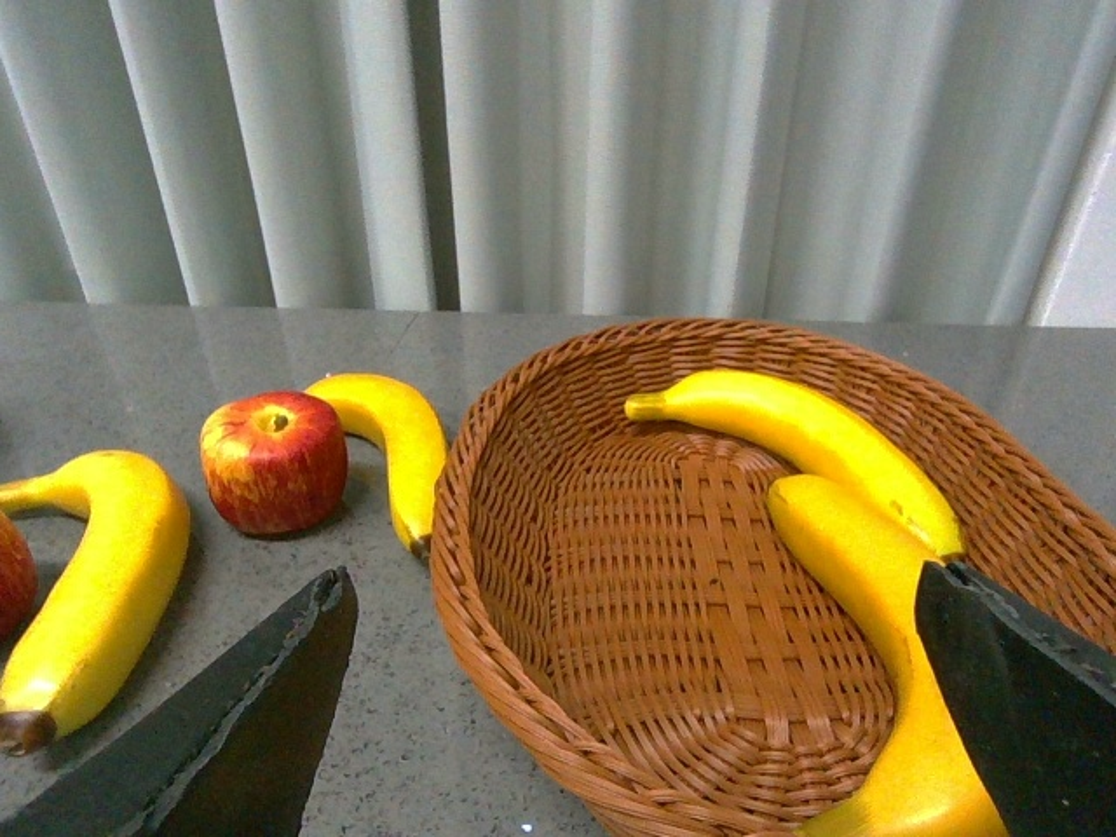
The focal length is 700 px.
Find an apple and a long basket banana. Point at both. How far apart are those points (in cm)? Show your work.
Apple: pixel (272, 445), depth ≈ 33.8 cm
Long basket banana: pixel (919, 792), depth ≈ 18.7 cm
Gap in the image plane ≈ 25.5 cm
Depth gap = 33.8 − 18.7 = 15.1 cm
Straight-line distance = √(gap in the image plane² + depth gap²) = √(25.5² + 15.1²) = 29.6 cm
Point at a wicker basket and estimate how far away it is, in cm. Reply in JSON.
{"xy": [633, 619], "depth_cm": 29.4}
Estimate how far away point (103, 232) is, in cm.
63.5
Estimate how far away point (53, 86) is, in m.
0.570
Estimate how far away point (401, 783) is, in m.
0.240
